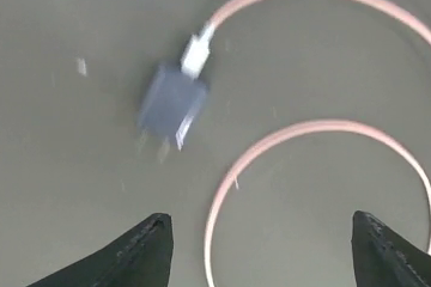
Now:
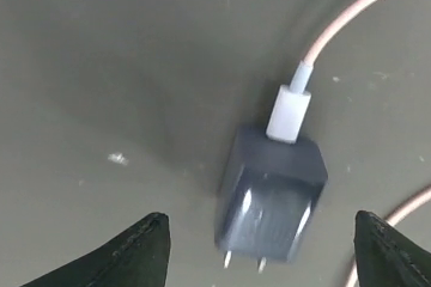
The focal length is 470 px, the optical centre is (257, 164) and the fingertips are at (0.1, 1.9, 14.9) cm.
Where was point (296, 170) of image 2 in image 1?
[194, 97]
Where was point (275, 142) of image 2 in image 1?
[184, 76]
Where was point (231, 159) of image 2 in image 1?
[153, 82]
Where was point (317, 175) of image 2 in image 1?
[207, 103]
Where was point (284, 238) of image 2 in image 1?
[178, 127]
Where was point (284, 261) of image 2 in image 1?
[176, 142]
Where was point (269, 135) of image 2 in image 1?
[181, 68]
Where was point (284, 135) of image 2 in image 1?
[191, 72]
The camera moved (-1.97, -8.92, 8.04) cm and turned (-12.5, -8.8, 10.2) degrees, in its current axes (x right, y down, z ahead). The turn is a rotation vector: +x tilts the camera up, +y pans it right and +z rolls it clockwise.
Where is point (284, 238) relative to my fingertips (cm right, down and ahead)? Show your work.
Same point in image 1: (178, 127)
Lens distortion: small
Without the rotation = (178, 127) rotated by (12.5, 8.8, -10.2) degrees = (234, 31)
Parallax in y = 31 − 238 = -207 px
Pixels from centre = 31 − 164 = -133 px
Depth = (focal length × move down − pixels from centre × move ahead) / parallax = (470 × (-8.92) − (-133) × 8.04) / (-207) = (-4192.4 − (-1069.32)) / (-207) = -3123.08 / (-207) = 15.1 cm
Right of the camera = (x − centre x) × depth / focal length = (284 − 257) × 15.1 / 470 = 0.9 cm
Down from the camera = (y − centre y) × depth / focal length = (238 − 164) × 15.1 / 470 = 2.4 cm
From the fingertips = (right, down, depth) − fingertips = (0.9, 2.4, 15.1) − (0.1, 1.9, 14.9) = (0.8, 0.5, 0.2) cm
Between the fingers? yes
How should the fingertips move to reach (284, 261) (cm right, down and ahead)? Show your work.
Same point in image 1: (176, 142)
Lens distortion: small
Without the rotation = (176, 142) rotated by (12.5, 8.8, -10.2) degrees = (236, 47)
Parallax in y = 47 − 261 = -214 px
Pixels from centre = 47 − 164 = -117 px
Depth = (focal length × move down − pixels from centre × move ahead) / parallax = (470 × (-8.92) − (-117) × 8.04) / (-214) = (-4192.4 − (-940.68)) / (-214) = -3251.72 / (-214) = 15.2 cm
Right of the camera = (x − centre x) × depth / focal length = (284 − 257) × 15.2 / 470 = 0.9 cm
Down from the camera = (y − centre y) × depth / focal length = (261 − 164) × 15.2 / 470 = 3.1 cm
From the fingertips = (right, down, depth) − fingertips = (0.9, 3.1, 15.2) − (0.1, 1.9, 14.9) = (0.8, 1.2, 0.3) cm
Between the fingers? maybe
